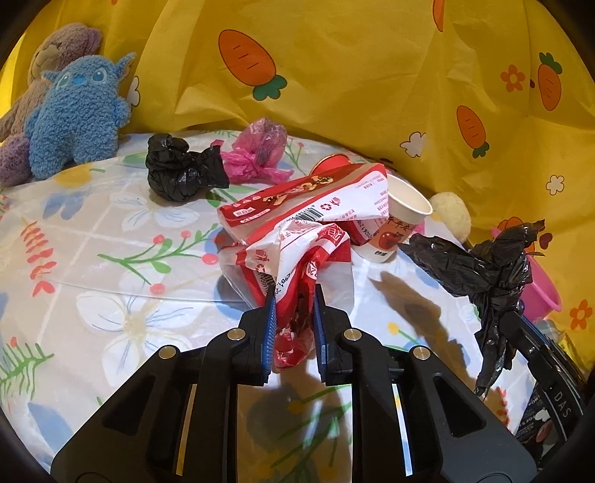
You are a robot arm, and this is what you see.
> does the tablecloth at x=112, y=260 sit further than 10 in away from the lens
No.
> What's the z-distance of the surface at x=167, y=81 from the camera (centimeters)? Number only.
23.5
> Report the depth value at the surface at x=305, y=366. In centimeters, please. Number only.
13.4
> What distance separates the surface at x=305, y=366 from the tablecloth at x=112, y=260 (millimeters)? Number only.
174
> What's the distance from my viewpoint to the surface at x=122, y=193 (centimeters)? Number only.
20.2
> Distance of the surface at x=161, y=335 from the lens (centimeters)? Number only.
12.0
